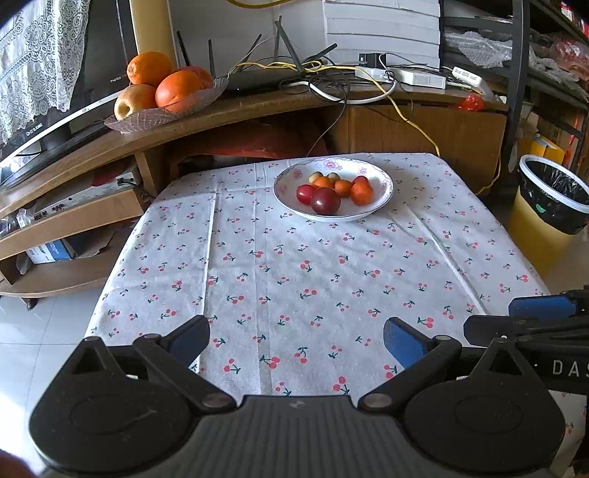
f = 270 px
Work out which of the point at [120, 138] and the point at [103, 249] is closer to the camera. The point at [120, 138], by the look of it.
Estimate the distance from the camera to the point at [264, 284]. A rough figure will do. It's about 31 centimeters away.
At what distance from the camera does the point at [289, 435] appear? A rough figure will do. The point at [289, 435] sits about 5 centimeters away.
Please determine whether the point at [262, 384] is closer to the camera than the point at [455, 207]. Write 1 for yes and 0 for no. 1
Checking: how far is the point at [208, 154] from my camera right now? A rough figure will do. Maybe 51 centimeters.
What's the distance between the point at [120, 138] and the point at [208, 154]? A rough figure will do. It's about 19 centimeters.
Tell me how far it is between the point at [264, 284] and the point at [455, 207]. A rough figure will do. The distance is about 33 centimeters.
